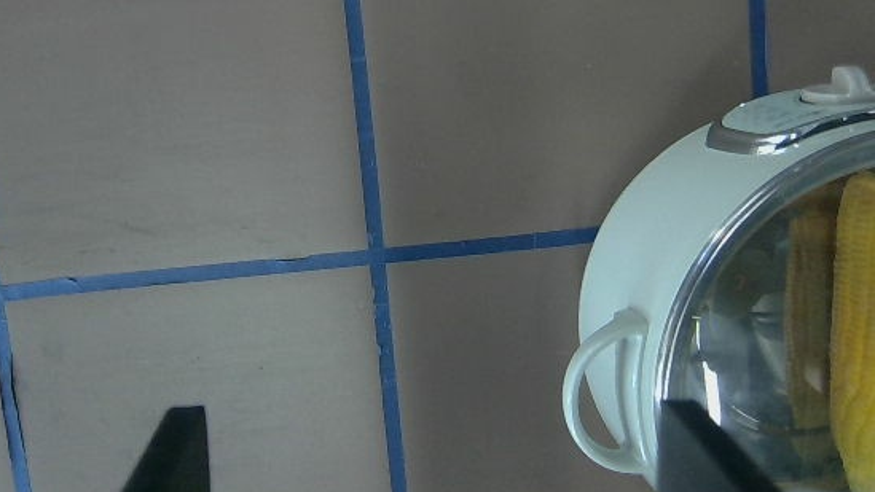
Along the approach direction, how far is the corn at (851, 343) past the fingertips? 0.215 m.
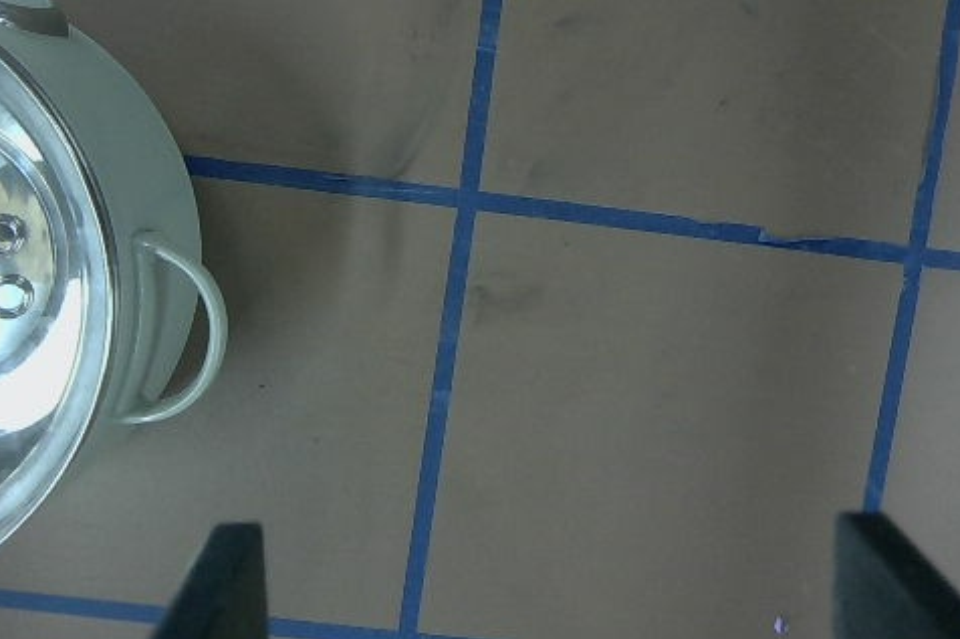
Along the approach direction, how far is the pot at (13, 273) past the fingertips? 0.227 m.
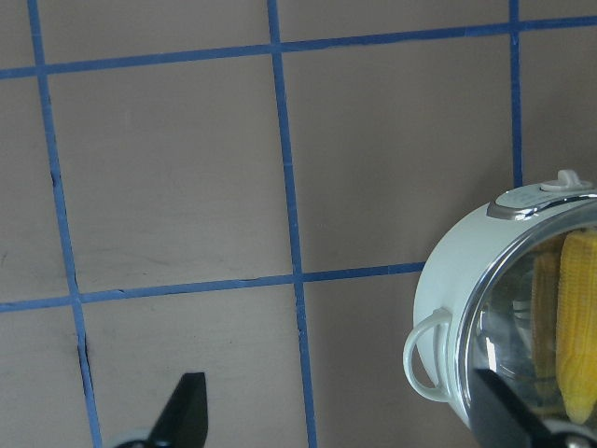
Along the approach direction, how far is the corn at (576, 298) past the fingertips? 0.220 m.
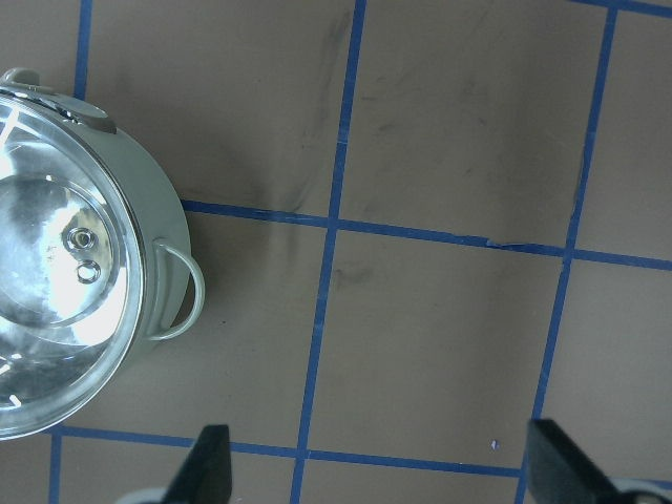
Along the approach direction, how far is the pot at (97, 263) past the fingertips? 0.225 m.
